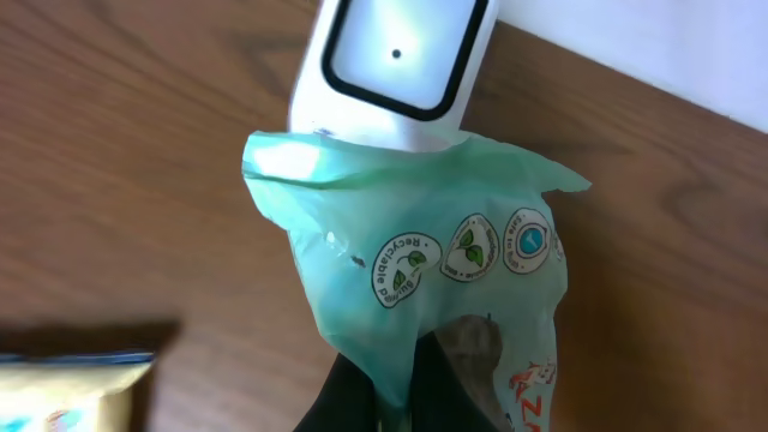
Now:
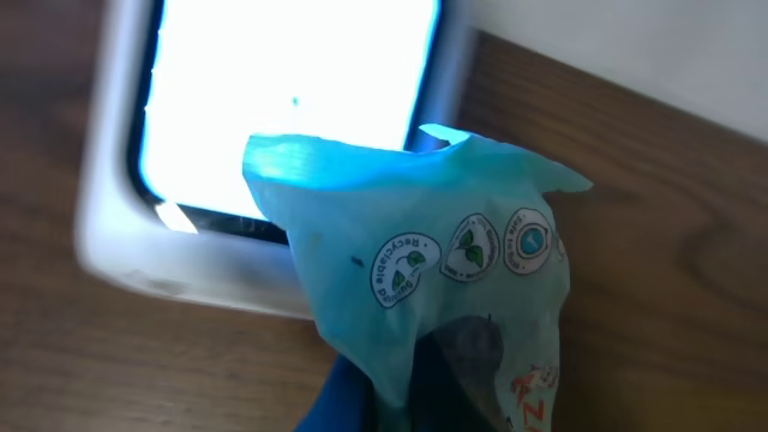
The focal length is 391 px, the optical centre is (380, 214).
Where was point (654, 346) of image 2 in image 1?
[636, 261]
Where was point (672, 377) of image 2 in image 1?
[650, 286]
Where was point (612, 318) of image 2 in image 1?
[603, 234]
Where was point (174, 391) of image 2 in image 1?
hidden
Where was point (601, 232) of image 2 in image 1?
[599, 174]
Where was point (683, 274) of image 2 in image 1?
[667, 215]
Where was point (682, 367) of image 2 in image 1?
[659, 281]
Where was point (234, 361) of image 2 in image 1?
hidden
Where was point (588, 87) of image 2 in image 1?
[598, 73]
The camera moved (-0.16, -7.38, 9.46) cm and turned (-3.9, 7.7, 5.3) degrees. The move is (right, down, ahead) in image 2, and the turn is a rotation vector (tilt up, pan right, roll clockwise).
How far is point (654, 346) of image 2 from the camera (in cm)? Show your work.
Same point in image 1: (636, 261)
Lens distortion: small
Without the rotation = (636, 261) rotated by (3.9, -7.7, -5.3) degrees = (568, 212)
Shift in y = 212 - 346 = -134 px
Pixels from centre = 212 - 214 = -2 px
Depth = (focal length * move down - pixels from centre * move ahead) / shift = (391 * (-7.38) - (-2) * 9.46) / (-134) = (-2885.58 - (-18.92)) / (-134) = -2866.66 / (-134) = 21.4 cm
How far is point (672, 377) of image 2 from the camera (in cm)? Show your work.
Same point in image 1: (650, 286)
Lens distortion: small
Without the rotation = (650, 286) rotated by (3.9, -7.7, -5.3) degrees = (581, 234)
Shift in y = 234 - 377 = -143 px
Pixels from centre = 234 - 214 = 20 px
Depth = (focal length * move down - pixels from centre * move ahead) / shift = (391 * (-7.38) - 20 * 9.46) / (-143) = (-2885.58 - 189.2) / (-143) = -3074.78 / (-143) = 21.5 cm
